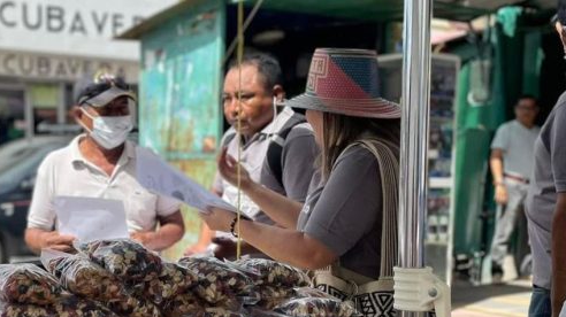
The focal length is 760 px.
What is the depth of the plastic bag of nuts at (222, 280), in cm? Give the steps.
Opposite edges: (177, 264), (256, 293)
Physical size: about 21.8 cm
Size in pixels = sqrt((256 - 177)^2 + (293 - 264)^2) = 84 px
Distance from the camera = focal length * physical size / size in pixels = 760 * 21.8 / 84 = 197.2 cm
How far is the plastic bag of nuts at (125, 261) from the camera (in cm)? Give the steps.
Opposite edges: (78, 248), (161, 274)
Physical size: about 21.4 cm
Size in pixels = sqrt((161 - 78)^2 + (274 - 248)^2) = 87 px
Distance from the camera = focal length * physical size / size in pixels = 760 * 21.4 / 87 = 186.9 cm
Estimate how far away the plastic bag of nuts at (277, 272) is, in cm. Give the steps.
Opposite edges: (239, 269), (306, 275)
Physical size: about 18.5 cm
Size in pixels = sqrt((306 - 239)^2 + (275 - 269)^2) = 67 px
Distance from the camera = focal length * physical size / size in pixels = 760 * 18.5 / 67 = 209.9 cm
